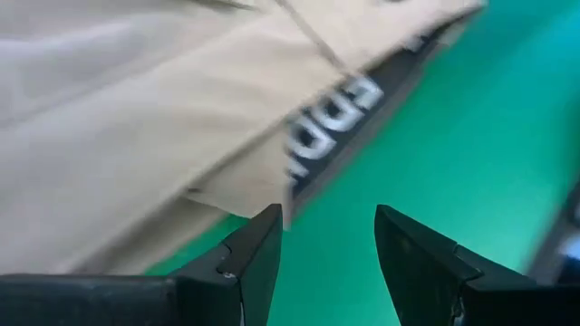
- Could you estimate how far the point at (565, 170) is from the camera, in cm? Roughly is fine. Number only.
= 19
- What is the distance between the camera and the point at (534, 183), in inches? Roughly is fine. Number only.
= 7
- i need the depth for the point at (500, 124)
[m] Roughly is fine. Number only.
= 0.19
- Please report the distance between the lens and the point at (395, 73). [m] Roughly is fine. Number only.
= 0.18
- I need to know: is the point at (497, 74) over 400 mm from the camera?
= no
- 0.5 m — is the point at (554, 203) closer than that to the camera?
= yes
